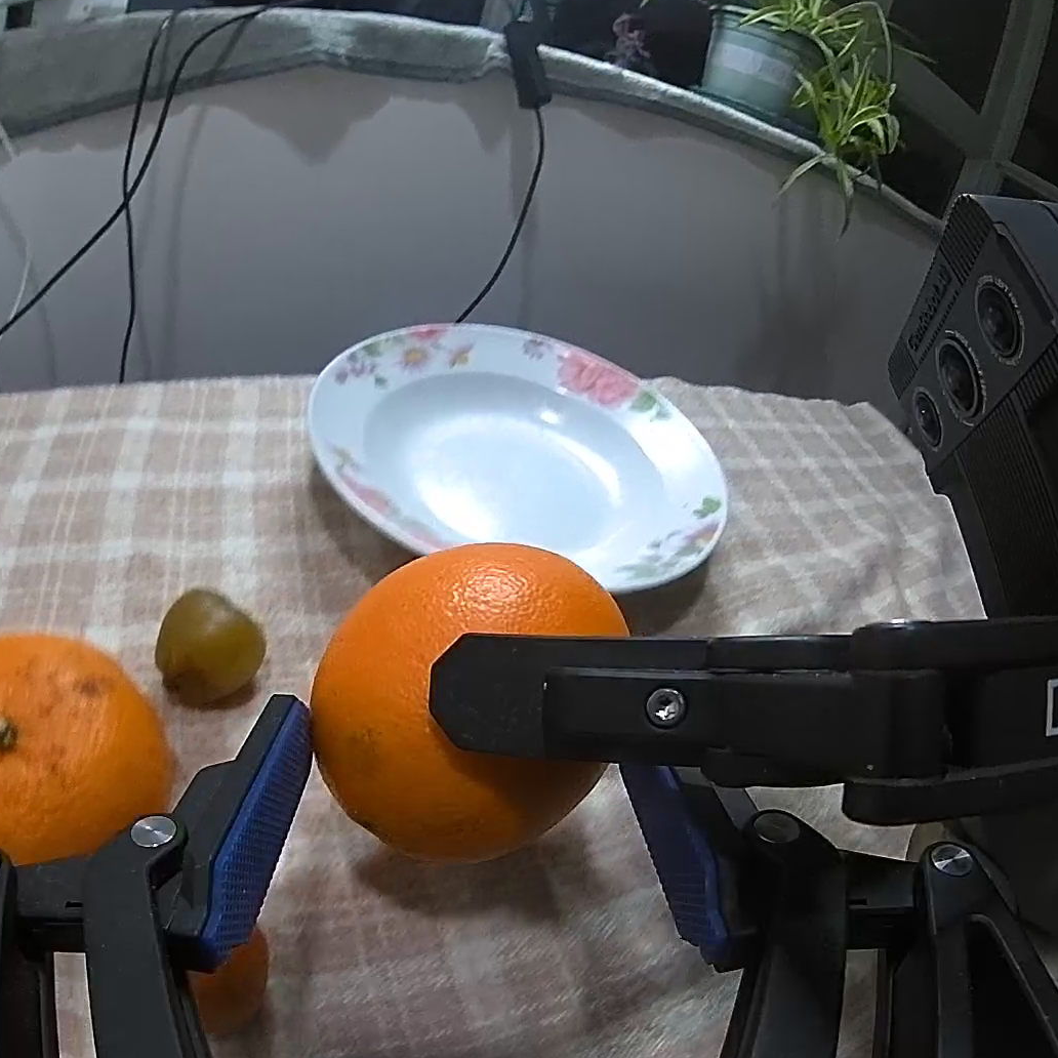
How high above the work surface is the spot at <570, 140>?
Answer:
roughly 0.13 m
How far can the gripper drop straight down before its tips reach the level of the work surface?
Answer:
roughly 0.05 m
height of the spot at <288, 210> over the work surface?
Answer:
roughly 0.05 m
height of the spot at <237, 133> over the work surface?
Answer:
roughly 0.10 m
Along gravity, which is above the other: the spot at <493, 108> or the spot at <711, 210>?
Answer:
the spot at <493, 108>
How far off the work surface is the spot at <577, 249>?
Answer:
roughly 0.04 m
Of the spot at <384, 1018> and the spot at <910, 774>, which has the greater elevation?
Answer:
the spot at <910, 774>
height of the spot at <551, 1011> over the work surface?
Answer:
roughly 0.00 m
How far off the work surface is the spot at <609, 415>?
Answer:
roughly 0.02 m
